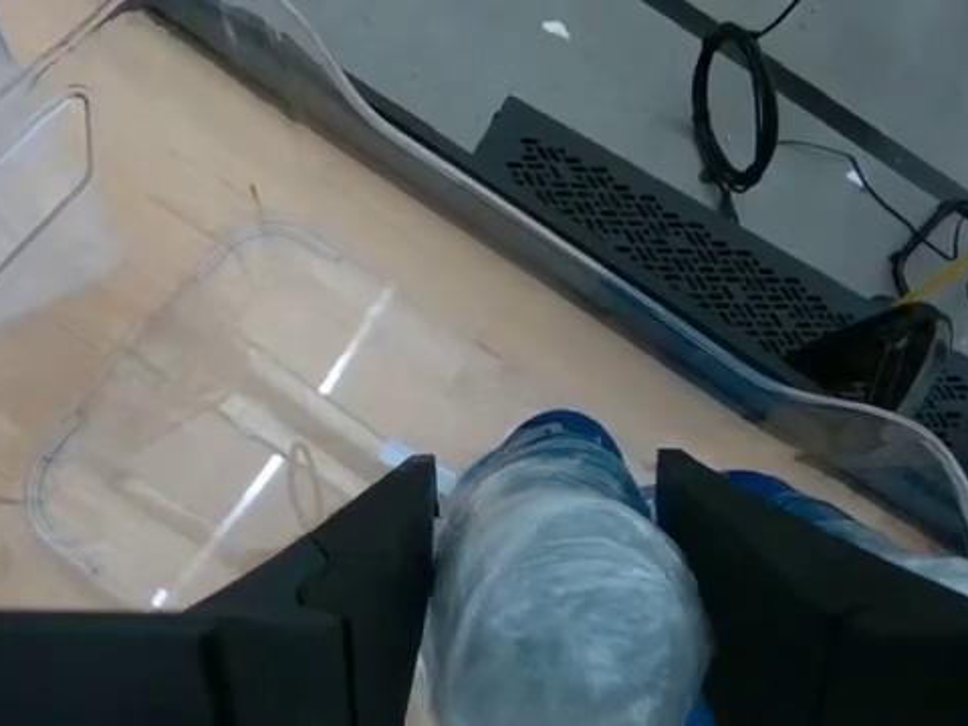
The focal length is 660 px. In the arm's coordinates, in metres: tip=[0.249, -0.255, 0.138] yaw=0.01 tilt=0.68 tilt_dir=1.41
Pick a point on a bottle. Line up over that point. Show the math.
Bottle: pixel (571, 585)
Where the gripper would land: (538, 477)
Error right in the picture ≈ -0.005 m (as if seen from straight overhead; perspective puts the point's pixel right of the landing spot)
Error up in the picture ≈ -0.017 m
Picture right, in the arm's axes = (cos(yaw), sin(yaw)) = (cos(0.01), sin(0.01)) = (1.000, 0.010)
Picture up, in the arm's axes = (-sin(yaw), cos(yaw)) = (-0.010, 1.000)
Move = error right * picture right + error up * picture up = -0.005 * (1.000, 0.010) + (-0.017) * (-0.010, 1.000) = (-0.005, -0.017) m
Goal = tip + move = (0.249, -0.255) + (-0.005, -0.017) = (0.244, -0.272) m
Distance to move = sqrt((-0.005)^2 + (-0.017)^2) = 0.018 m
Already lined up (within 0.02 m)? 0.018 < 0.02, so yes
